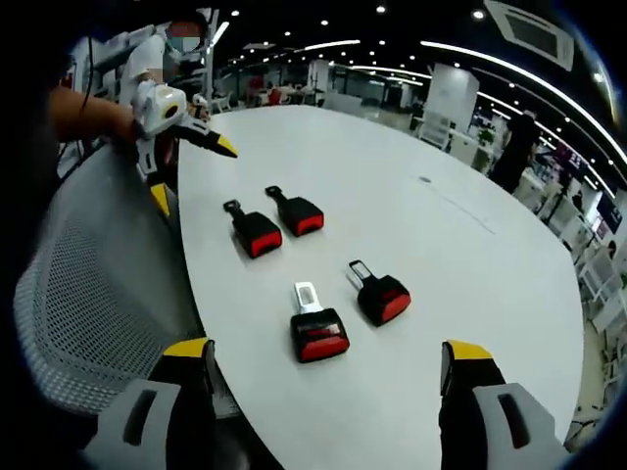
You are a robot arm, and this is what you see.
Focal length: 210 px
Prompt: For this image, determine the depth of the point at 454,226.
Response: Around 39cm.

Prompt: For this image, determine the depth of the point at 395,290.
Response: Around 23cm.

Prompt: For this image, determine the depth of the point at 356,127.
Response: Around 100cm.

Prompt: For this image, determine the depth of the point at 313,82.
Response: Around 440cm.

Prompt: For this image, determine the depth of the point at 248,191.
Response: Around 41cm.

